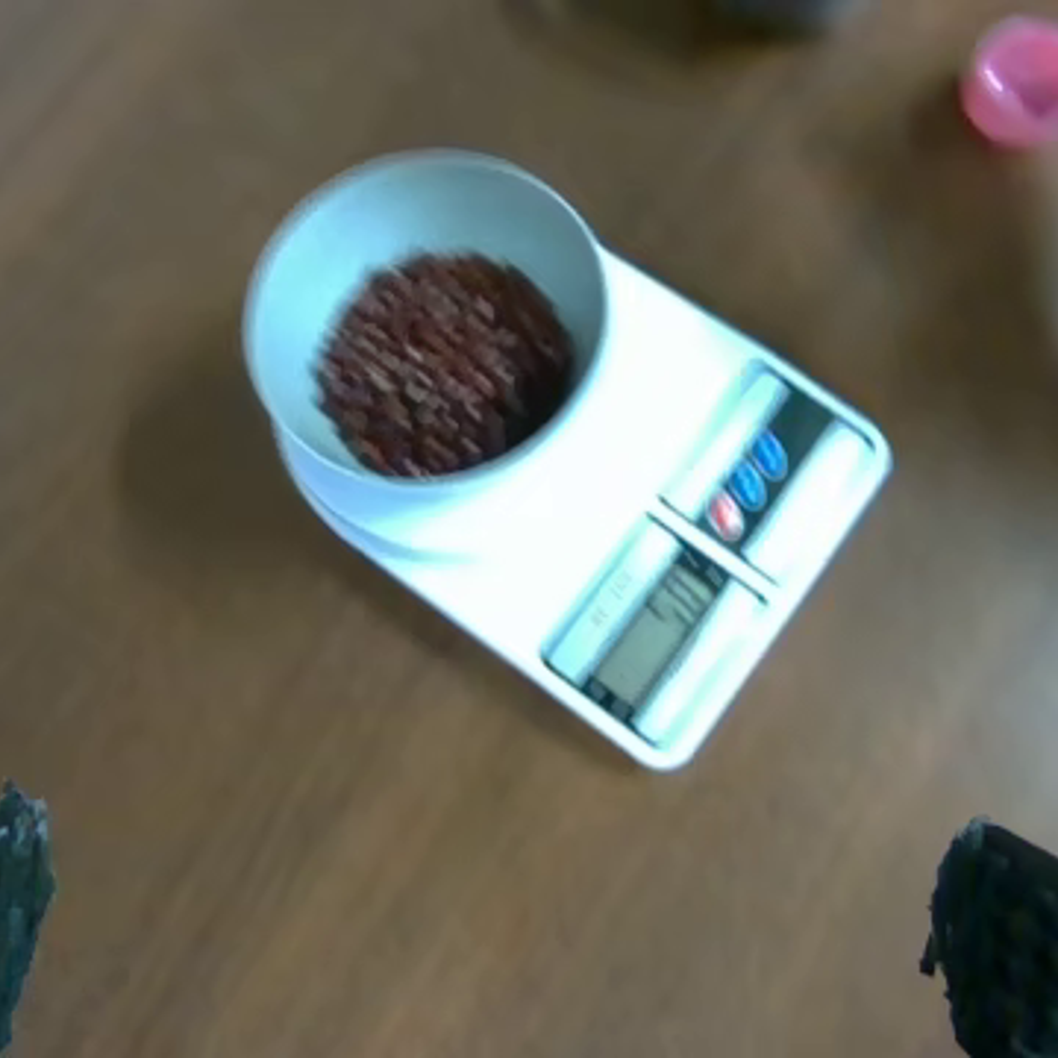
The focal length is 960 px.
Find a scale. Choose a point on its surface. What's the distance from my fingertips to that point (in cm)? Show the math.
Where the fingertips would meet: at (498, 868), depth: about 9.5 cm
Scale: at (627, 568), depth: about 34.8 cm
Forward = object depth - fingertip depth = 34.8 - 9.5 = 25.3 cm
Right of the fingertips: about 4.4 cm
Down from the fingertips: about -2.0 cm
Straight-line distance = sqrt(forward^2 + right^2 + down^2) = sqrt(25.3^2 + 4.4^2 + (-2.0)^2) = 25.8 cm
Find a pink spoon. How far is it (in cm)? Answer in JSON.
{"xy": [1038, 77], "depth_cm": 39.8}
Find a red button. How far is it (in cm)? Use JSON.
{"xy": [724, 512], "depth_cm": 35.3}
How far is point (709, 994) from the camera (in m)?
0.327
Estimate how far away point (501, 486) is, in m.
0.337
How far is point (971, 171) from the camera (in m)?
0.403
